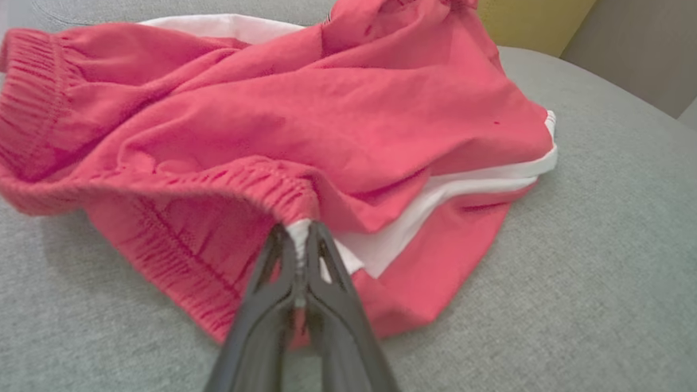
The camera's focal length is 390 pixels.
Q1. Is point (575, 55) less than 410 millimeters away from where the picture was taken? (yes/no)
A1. No

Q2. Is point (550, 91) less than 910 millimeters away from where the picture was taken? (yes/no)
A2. Yes

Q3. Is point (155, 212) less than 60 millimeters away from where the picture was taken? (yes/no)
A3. No

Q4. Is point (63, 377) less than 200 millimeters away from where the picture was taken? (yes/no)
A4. Yes

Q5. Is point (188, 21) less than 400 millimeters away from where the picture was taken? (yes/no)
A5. Yes

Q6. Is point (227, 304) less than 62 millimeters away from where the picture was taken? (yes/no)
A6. No

